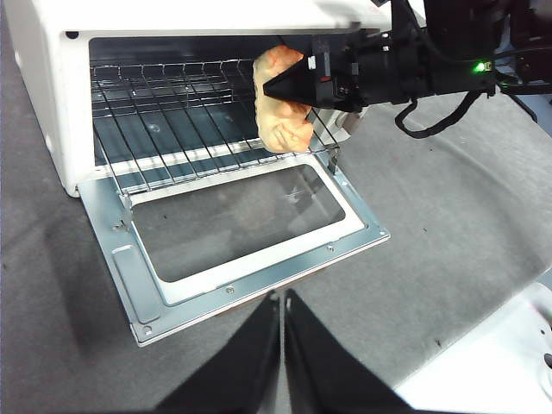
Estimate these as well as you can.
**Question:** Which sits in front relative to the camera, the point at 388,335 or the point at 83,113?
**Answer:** point at 83,113

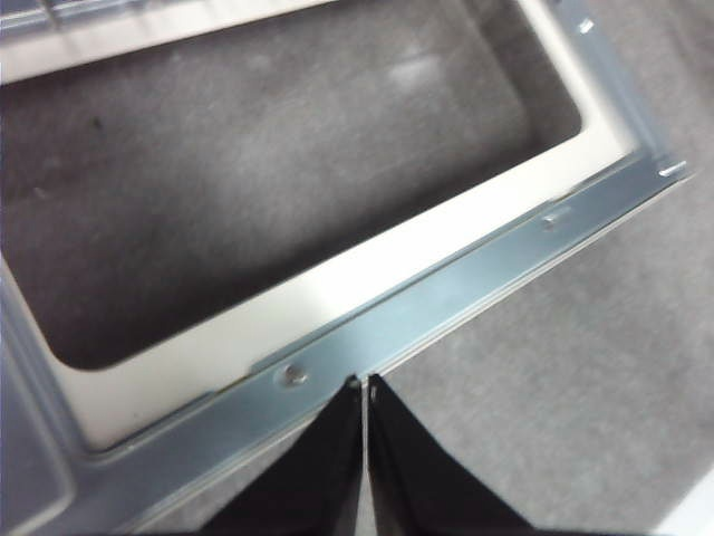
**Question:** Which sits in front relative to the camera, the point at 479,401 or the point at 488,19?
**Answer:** point at 479,401

